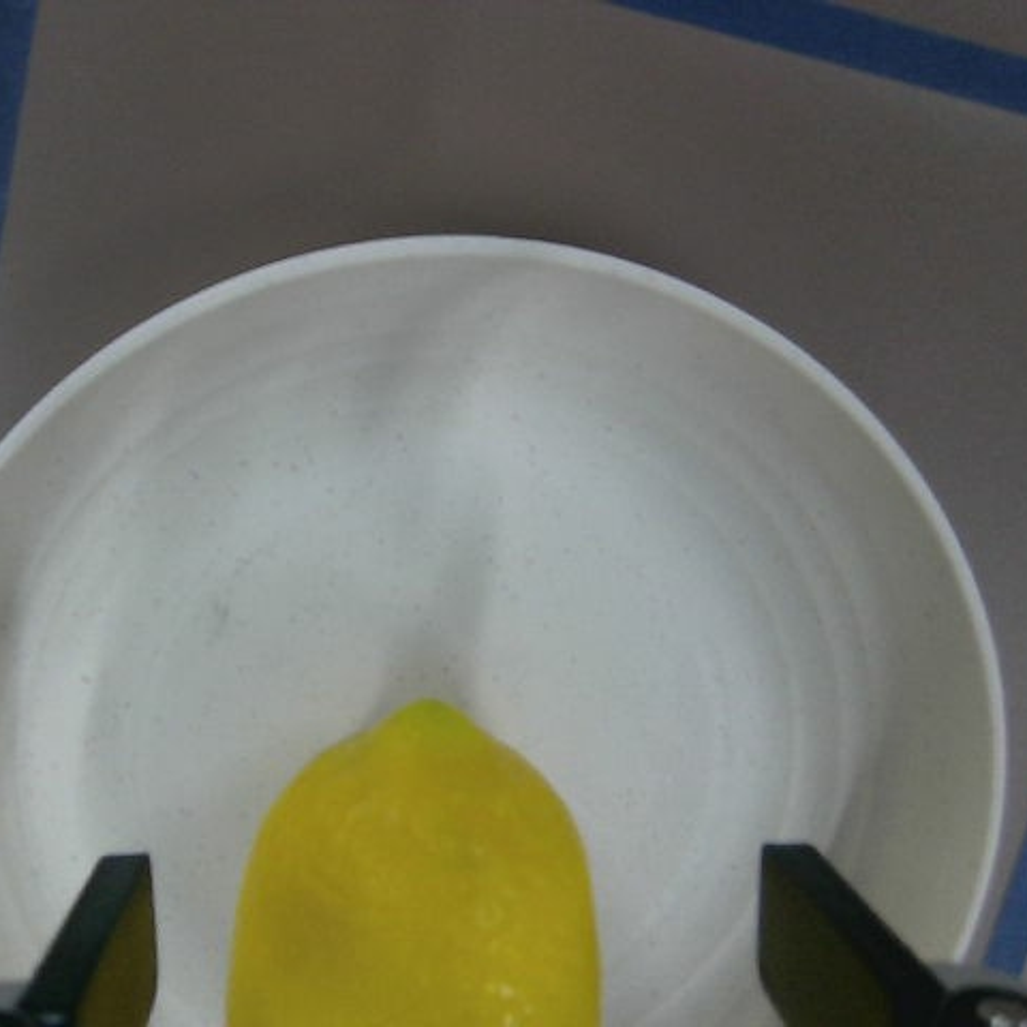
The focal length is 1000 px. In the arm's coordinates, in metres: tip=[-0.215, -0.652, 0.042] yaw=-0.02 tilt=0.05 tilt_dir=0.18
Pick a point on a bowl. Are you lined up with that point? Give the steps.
Bowl: at (512, 480)
Where the gripper would land: (449, 871)
Error right in the image ≈ 0.017 m
Error up in the image ≈ 0.060 m
Image right, in the arm's axes = (cos(yaw), sin(yaw)) = (cos(-0.02), sin(-0.02)) = (1.000, -0.020)
Image up, in the arm's axes = (-sin(yaw), cos(yaw)) = (0.020, 1.000)
Move = error right * image right + error up * image up = 0.017 * (1.000, -0.020) + 0.060 * (0.020, 1.000) = (0.018, 0.060) m
New position = tip + move = (-0.215, -0.652) + (0.018, 0.060) = (-0.197, -0.592) m
Length of the move = sqrt(0.018^2 + 0.060^2) = 0.063 m
Lined up (within 0.02 m)? 0.063 >= 0.02, so no
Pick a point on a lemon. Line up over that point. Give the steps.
Lemon: at (418, 897)
Where the gripper would land: (449, 871)
Error right in the image ≈ -0.006 m
Error up in the image ≈ 0.004 m
Image right, in the arm's axes = (cos(yaw), sin(yaw)) = (cos(-0.02), sin(-0.02)) = (1.000, -0.020)
Image up, in the arm's axes = (-sin(yaw), cos(yaw)) = (0.020, 1.000)
Move = error right * image right + error up * image up = -0.006 * (1.000, -0.020) + 0.004 * (0.020, 1.000) = (-0.006, 0.004) m
New position = tip + move = (-0.215, -0.652) + (-0.006, 0.004) = (-0.221, -0.648) m
Length of the move = sqrt((-0.006)^2 + 0.004^2) = 0.007 m
Lined up before the move (within 0.02 m)? 0.007 < 0.02, so yes
